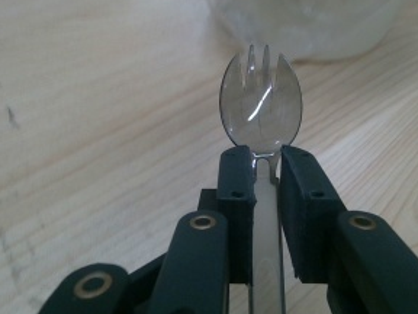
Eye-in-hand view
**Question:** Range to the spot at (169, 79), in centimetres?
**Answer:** Around 20.0 centimetres.

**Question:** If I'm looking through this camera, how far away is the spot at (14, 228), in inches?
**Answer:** The spot at (14, 228) sits about 6.0 inches away.

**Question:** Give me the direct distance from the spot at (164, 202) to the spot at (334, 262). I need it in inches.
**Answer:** 3.9 inches

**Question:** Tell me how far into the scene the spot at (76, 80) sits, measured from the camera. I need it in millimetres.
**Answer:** 200 millimetres or so.

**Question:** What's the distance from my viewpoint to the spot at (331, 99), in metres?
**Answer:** The spot at (331, 99) sits about 0.191 metres away.

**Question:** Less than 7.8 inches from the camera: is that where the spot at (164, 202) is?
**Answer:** yes

